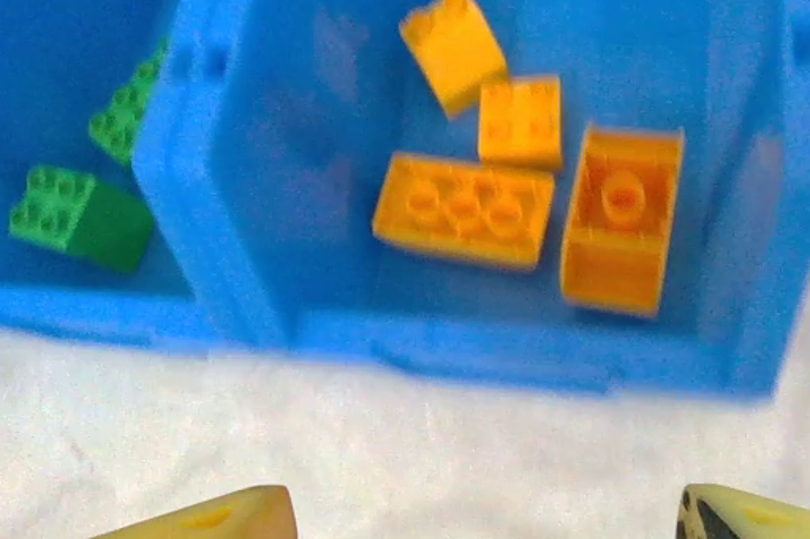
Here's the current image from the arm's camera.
If the arm adds an item to the right end of the row formed by the smooth yellow-orange lego @ (614, 250) and the green brick @ (68, 214), which one does it go next to, the green brick @ (68, 214) or the smooth yellow-orange lego @ (614, 250)?
=> the smooth yellow-orange lego
Suppose a robot drags the green brick @ (68, 214) a little to the right. Relative to the image, is that toward the centre or away from the centre?
=> toward the centre
Scanning the image from left to right, would you reach the smooth yellow-orange lego @ (614, 250) after or before the gripper?
=> after
